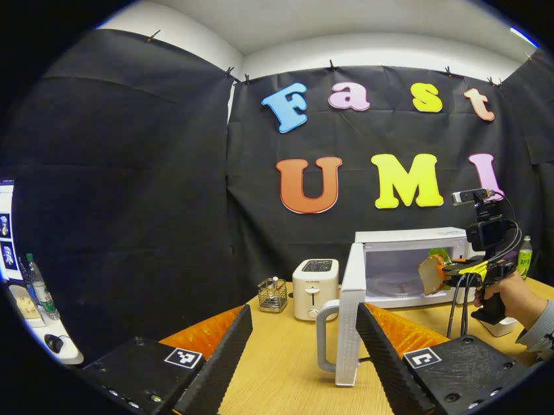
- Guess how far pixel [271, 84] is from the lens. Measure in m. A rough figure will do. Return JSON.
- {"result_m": 1.05}
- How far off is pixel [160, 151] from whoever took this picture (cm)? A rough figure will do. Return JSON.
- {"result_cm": 72}
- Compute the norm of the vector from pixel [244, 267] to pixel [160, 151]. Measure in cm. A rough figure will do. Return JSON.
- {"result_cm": 71}
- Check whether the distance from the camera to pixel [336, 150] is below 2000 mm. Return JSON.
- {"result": true}
